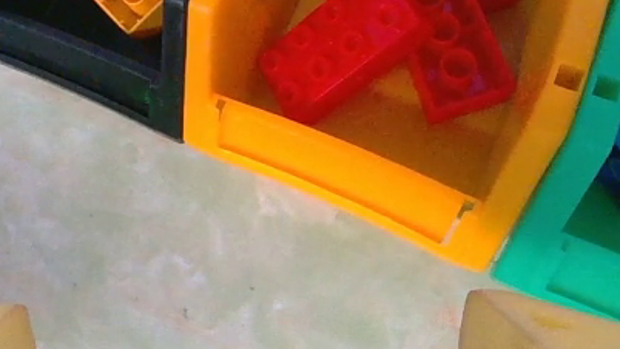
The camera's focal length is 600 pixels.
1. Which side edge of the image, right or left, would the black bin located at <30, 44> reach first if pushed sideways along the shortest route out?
Left.
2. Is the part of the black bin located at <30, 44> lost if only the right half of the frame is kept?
Yes.
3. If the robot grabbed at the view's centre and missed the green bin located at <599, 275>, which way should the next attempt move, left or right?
Right.
